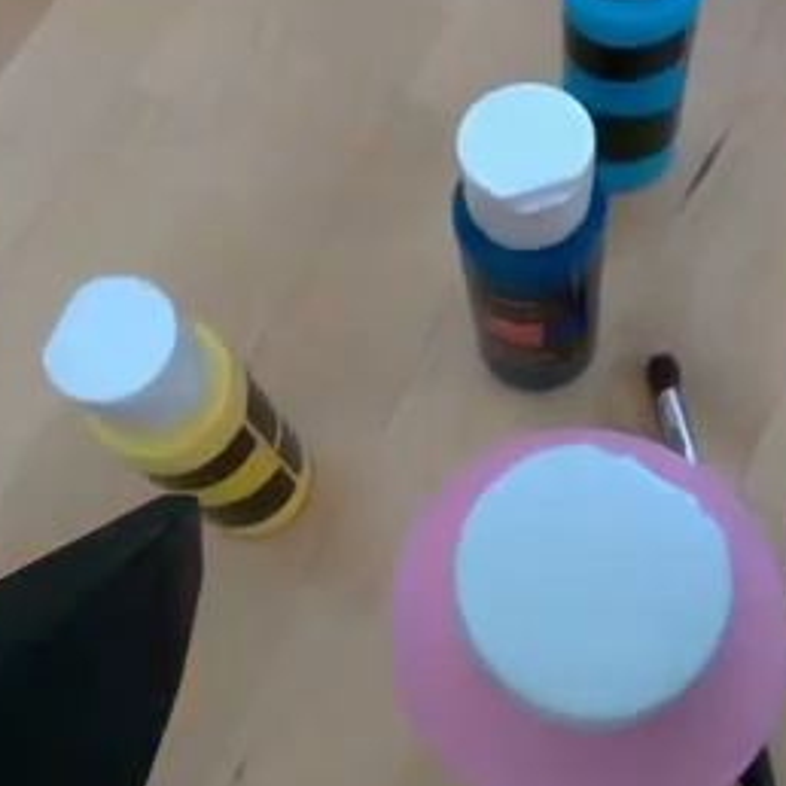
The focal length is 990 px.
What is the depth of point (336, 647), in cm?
25.9
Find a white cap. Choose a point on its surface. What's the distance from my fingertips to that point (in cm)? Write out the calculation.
Where the fingertips would meet: at (493, 541), depth ≈ 11.0 cm
White cap: at (592, 559), depth ≈ 9.8 cm
Forward = object depth - fingertip depth = 9.8 - 11.0 = -1.2 cm
Right of the fingertips ≈ 0.9 cm
Down from the fingertips ≈ 0.0 cm
Straight-line distance = √(forward² + right² + down²) = √((-1.2)² + 0.9² + 0.0²) = 1.5 cm
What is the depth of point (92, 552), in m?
0.088
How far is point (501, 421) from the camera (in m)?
0.275
